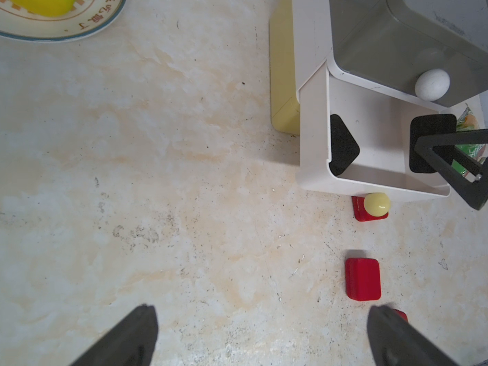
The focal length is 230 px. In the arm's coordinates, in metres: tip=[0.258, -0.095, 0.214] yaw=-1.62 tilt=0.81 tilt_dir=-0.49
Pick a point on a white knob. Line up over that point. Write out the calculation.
White knob: pixel (433, 83)
Going straight down, the gripper lands at: (186, 267)
Error right in the picture ≈ 0.196 m
Error up in the picture ≈ 0.168 m
Picture right, in the arm's axes = (cos(yaw), sin(yaw)) = (cos(-1.62), sin(-1.62)) = (-0.049, -0.999)
Picture up, in the arm's axes = (-sin(yaw), cos(yaw)) = (0.999, -0.049)
Move = error right × picture right + error up × picture up = 0.196 × (-0.049, -0.999) + 0.168 × (0.999, -0.049) = (0.158, -0.204) m
New position = tip + move = (0.258, -0.095) + (0.158, -0.204) = (0.416, -0.299) m
Distance to move = √(0.158² + (-0.204)²) = 0.258 m
Lined up before moving (within 0.02 m)? 0.258 ≥ 0.02, so no
